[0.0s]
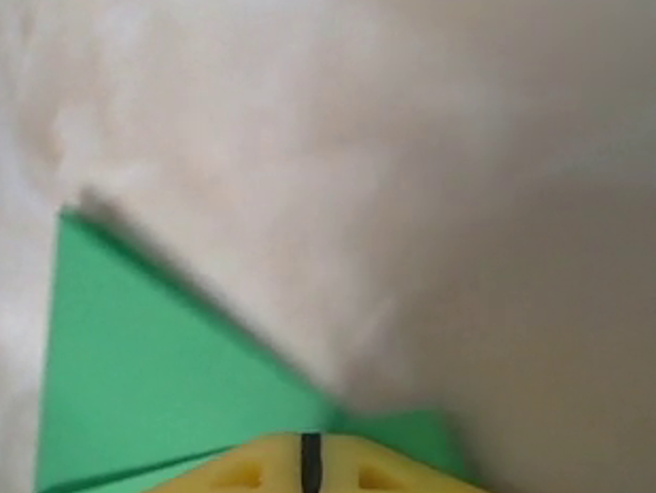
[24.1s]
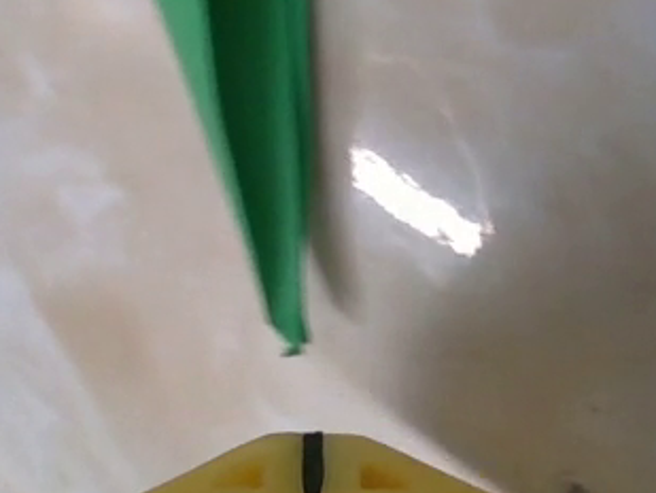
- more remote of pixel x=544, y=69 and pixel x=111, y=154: pixel x=111, y=154
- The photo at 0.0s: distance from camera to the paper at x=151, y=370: 11.8 cm
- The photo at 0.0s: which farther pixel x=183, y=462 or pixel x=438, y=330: pixel x=183, y=462
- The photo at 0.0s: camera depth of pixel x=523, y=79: 7.4 cm
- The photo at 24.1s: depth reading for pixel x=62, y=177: 13.0 cm
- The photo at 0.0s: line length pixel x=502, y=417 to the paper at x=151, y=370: 5.5 cm
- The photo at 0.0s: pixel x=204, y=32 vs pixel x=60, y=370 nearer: pixel x=204, y=32
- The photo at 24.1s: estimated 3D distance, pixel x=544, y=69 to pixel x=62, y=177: 8.0 cm
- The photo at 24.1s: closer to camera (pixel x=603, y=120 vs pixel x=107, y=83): pixel x=603, y=120
